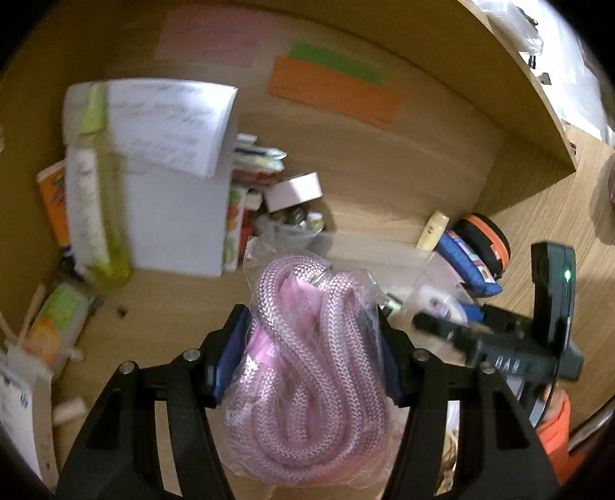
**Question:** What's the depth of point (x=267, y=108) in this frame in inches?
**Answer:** 11.3

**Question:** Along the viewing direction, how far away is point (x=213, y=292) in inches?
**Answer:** 10.0

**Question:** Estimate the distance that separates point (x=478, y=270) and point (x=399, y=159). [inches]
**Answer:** 10.1

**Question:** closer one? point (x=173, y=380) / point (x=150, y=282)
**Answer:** point (x=173, y=380)

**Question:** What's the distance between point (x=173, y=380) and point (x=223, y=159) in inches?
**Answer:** 7.3

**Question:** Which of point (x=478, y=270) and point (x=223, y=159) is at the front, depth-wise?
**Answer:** point (x=223, y=159)

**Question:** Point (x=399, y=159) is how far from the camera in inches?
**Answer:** 14.9

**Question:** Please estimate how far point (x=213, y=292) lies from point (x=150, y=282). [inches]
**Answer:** 3.2

